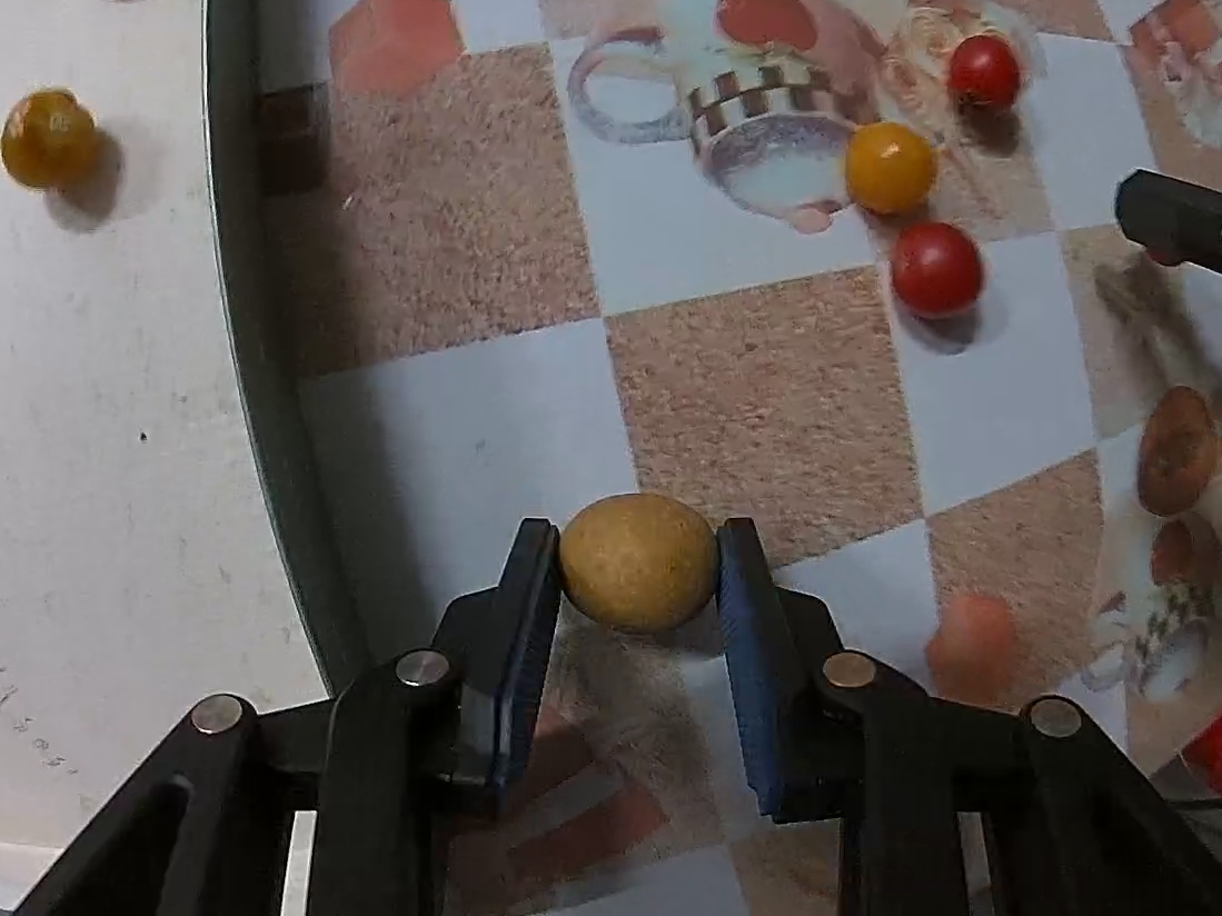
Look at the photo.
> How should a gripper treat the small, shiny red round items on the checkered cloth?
Close on them slowly and gently, since they could roll away or be squashed.
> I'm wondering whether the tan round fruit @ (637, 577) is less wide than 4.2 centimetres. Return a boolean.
true
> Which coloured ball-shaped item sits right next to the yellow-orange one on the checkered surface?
A shiny red one
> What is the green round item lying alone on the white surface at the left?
It isn't green; it's a yellow-orange, tomato-like item.
